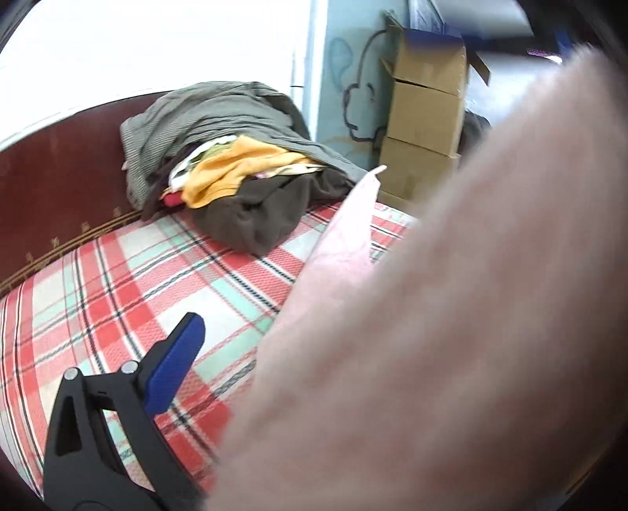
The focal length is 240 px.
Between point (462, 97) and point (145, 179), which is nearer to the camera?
point (145, 179)

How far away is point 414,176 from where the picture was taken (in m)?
1.058

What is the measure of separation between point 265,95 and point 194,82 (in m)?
0.171

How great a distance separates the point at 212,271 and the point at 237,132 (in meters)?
0.248

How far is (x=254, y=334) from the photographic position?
0.754 feet

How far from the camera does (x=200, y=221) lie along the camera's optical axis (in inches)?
13.26

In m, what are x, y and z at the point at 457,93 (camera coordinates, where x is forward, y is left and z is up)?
(0.744, -0.672, 0.687)

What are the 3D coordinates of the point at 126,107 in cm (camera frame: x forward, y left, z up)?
(28.7, 32.0, 25.5)

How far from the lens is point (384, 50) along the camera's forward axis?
842 mm

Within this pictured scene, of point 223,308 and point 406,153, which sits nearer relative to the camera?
point 223,308

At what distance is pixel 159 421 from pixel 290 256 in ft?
0.879

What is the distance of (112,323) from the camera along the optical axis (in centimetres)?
20.5

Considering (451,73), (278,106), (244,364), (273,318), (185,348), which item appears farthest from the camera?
(451,73)

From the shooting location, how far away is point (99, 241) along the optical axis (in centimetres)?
31.5

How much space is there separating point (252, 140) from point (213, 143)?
7.8 centimetres

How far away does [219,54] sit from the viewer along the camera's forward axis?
1.287 feet

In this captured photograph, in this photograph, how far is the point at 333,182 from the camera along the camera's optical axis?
0.436 m

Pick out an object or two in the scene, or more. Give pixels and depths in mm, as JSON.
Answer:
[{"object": "plaid bed", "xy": [118, 291], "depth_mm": 244}]
